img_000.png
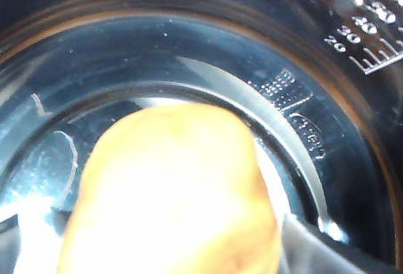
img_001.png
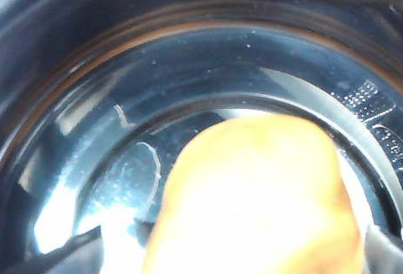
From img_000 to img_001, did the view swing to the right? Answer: no
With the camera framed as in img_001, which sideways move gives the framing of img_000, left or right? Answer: right
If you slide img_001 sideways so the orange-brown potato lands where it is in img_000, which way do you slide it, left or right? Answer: left
